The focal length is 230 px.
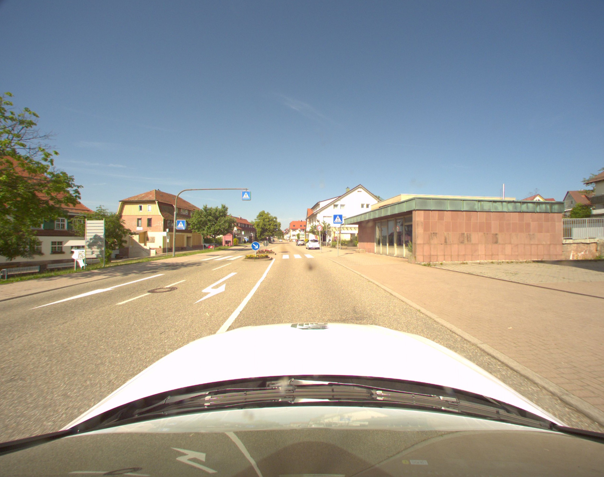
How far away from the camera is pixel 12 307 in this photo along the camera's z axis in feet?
17.9

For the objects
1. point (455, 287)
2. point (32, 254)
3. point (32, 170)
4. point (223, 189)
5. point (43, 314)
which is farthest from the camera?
point (32, 254)

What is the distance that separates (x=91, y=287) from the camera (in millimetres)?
7760

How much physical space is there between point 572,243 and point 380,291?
15.2 m

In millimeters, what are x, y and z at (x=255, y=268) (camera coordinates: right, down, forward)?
(-2617, 1608, 11777)

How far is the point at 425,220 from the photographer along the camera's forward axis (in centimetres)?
1203

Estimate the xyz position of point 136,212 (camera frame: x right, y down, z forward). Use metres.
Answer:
(-35.87, -5.27, 47.84)

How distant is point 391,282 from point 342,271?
117 inches

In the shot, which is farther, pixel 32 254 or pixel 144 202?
pixel 144 202

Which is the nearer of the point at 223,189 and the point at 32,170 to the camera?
the point at 32,170

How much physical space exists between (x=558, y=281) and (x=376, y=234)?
13.1 meters

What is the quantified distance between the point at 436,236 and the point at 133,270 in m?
16.1

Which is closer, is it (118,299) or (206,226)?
(118,299)

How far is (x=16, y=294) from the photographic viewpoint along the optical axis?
21.6ft

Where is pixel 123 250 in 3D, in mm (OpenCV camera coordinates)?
(-39148, 2807, 48337)

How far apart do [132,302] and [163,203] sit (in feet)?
166

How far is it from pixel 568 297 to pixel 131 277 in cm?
1412

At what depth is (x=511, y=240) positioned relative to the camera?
1266 cm

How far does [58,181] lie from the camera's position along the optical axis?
8269 millimetres

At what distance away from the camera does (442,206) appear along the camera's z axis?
12038 mm

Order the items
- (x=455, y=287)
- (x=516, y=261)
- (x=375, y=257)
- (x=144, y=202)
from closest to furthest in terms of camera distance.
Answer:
(x=455, y=287)
(x=516, y=261)
(x=375, y=257)
(x=144, y=202)

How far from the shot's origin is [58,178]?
30.9ft

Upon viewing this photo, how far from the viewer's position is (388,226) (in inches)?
714
